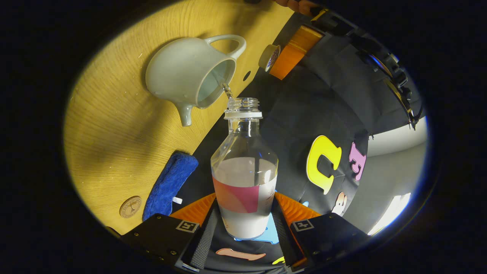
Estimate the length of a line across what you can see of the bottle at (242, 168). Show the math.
Real size: about 5.0 cm
Edges: (211, 167), (277, 170)
Size in pixels = sqrt((277 - 211)^2 + (170 - 167)^2) = 66 px
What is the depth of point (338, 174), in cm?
53.0
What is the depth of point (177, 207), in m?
0.37
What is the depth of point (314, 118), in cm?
54.4
